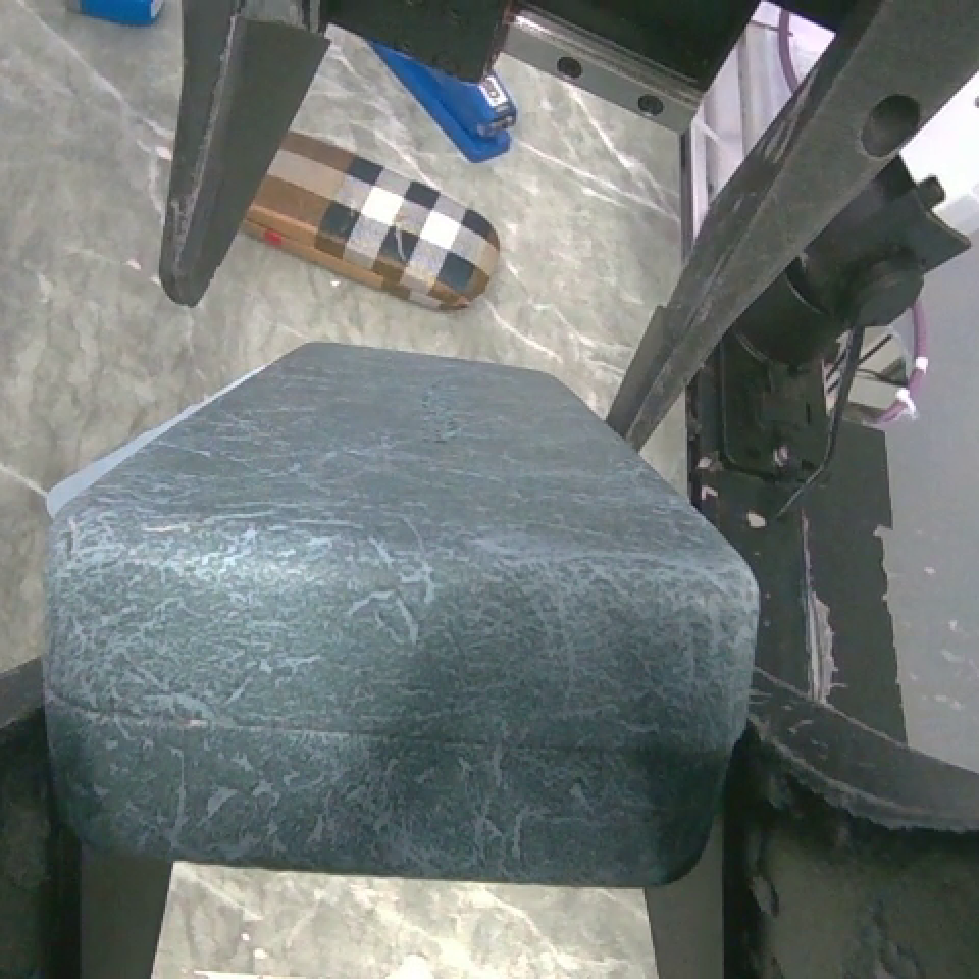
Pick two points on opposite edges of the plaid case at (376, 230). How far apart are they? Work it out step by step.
Actual size ~ 6.0 cm
Edge pixels: (356, 277), (400, 176)
Size in pixels = sqrt((400 - 356)**2 + (277 - 176)**2) = 110 px
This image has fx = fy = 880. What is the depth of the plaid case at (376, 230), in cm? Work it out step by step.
Depth = focal length * actual size / size in pixels = 880 * 6.0 / 110 = 48.0 cm
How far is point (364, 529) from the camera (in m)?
0.08
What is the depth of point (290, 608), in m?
0.08
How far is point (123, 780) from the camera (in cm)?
8.0
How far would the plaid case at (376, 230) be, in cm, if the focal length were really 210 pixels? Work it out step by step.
Depth = focal length * actual size / size in pixels = 210 * 6.0 / 110 = 11.5 cm
